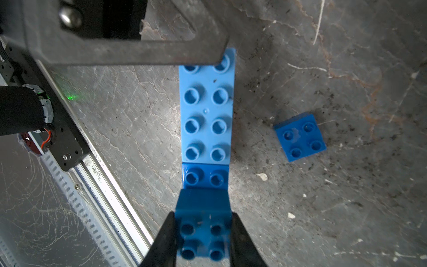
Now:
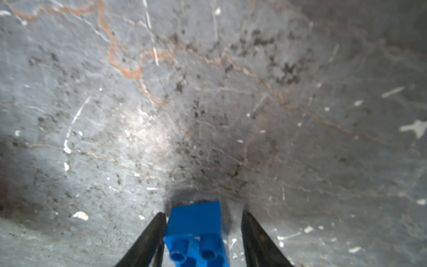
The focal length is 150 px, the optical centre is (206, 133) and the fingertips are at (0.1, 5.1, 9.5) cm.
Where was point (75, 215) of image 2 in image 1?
[259, 174]
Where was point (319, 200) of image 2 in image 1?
out of view
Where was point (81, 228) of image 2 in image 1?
[254, 184]
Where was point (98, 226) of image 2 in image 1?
[268, 188]
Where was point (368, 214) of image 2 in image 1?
out of view
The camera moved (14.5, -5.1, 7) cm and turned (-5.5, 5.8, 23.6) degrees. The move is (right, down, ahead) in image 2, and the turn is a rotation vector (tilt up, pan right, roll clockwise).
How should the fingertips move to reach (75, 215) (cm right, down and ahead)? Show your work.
In image 1: (259, 174)
Lens distortion: small
With the camera's turn undone = (259, 174) rotated by (5.5, -5.8, -23.6) degrees = (251, 138)
Disparity in x = 251 - 75 = 176 px
Pixels from centre = 251 - 206 = 45 px
Depth = (focal length × move right - pixels from centre × move ahead) / disparity = (150 × 14.5 - 45 × 7) / 176 = (2175 - 315) / 176 = 1860 / 176 = 10.6 cm
Right of the camera ≈ -9.3 cm
Down from the camera ≈ 5.4 cm
Offset = (right, down, depth) - fingertips = (-9.3, 5.4, 10.6) - (0.1, 5.1, 9.5) = (-9.4, 0.3, 1.1) cm
Between the fingers? no
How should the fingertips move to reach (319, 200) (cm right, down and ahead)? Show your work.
In image 1: out of view, so can't triangulate
Depth by eye ≈ 8.8 cm
Right of the camera ≈ 6.7 cm
Down from the camera ≈ 3.6 cm
Offset = (right, down, depth) - fingertips = (6.7, 3.6, 8.8) - (0.1, 5.1, 9.5) = (6.6, -1.5, -0.7) cm
Between the fingers? no
